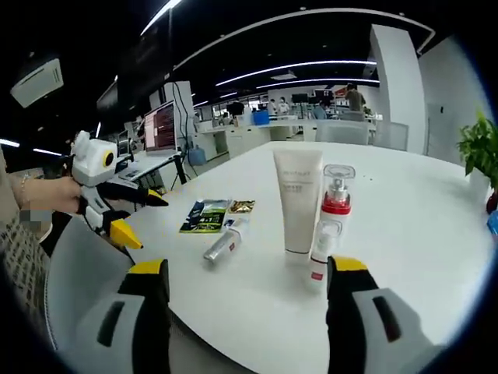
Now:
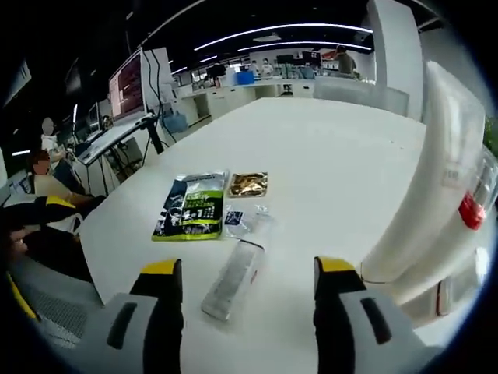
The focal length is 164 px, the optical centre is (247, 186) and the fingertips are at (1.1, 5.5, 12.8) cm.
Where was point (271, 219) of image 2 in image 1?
[249, 224]
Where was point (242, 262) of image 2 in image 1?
[226, 237]
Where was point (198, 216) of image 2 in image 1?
[209, 221]
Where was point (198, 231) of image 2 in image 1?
[208, 228]
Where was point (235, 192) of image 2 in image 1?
[233, 210]
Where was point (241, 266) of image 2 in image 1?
[225, 238]
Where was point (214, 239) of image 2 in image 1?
[216, 232]
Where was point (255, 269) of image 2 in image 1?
[233, 242]
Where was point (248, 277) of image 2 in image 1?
[228, 244]
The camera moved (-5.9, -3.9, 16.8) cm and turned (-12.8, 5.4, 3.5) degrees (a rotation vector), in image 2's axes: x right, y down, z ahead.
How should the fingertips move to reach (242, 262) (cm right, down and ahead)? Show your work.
Same point in image 1: (226, 237)
Lens distortion: small
With the camera's turn undone = (226, 237) rotated by (12.8, -5.4, -3.5) degrees = (213, 201)
Disparity in y = 201 - 262 = -61 px
Pixels from centre = 201 - 186 = 15 px
Depth = (focal length · move down - pixels from centre · move ahead) / disparity = (164 · (-3.9) - 15 · 16.8) / (-61) = (-639.6 - 252) / (-61) = -891.6 / (-61) = 14.6 cm
Right of the camera ≈ -0.5 cm
Down from the camera ≈ 7.3 cm
Offset = (right, down, depth) - fingertips = (-0.5, 7.3, 14.6) - (1.1, 5.5, 12.8) = (-1.6, 1.8, 1.8) cm
Is that point where the fingertips would close? no
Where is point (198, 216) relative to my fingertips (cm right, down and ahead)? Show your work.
Same point in image 1: (209, 221)
Lens distortion: small
With the camera's turn undone = (209, 221) rotated by (12.8, -5.4, -3.5) degrees = (195, 187)
Disparity in y = 187 - 216 = -29 px
Pixels from centre = 187 - 186 = 1 px
Depth = (focal length · move down - pixels from centre · move ahead) / disparity = (164 · (-3.9) - 1 · 16.8) / (-29) = (-639.6 - 16.8) / (-29) = -656.4 / (-29) = 22.6 cm
Right of the camera ≈ -7.2 cm
Down from the camera ≈ 4.3 cm
Offset = (right, down, depth) - fingertips = (-7.2, 4.3, 22.6) - (1.1, 5.5, 12.8) = (-8.3, -1.2, 9.8) cm
Is that point where the fingertips would close? no
